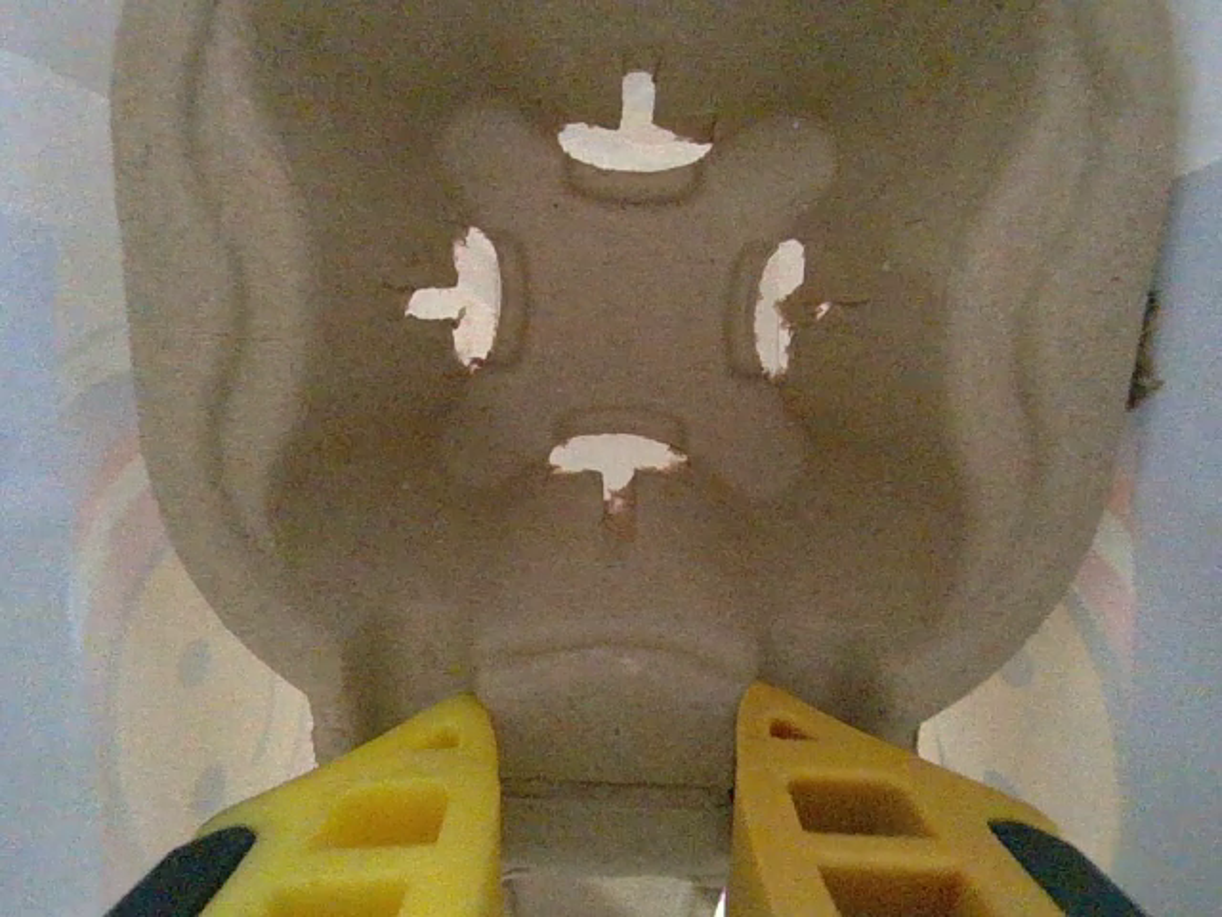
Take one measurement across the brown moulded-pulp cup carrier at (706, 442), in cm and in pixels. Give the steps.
True span ≈ 10.9 cm
Endpoints: (144, 442), (1117, 442)
Span in pixels = 1117 - 144 = 973 px
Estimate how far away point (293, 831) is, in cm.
6.2
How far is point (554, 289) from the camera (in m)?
0.128
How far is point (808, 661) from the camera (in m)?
0.090
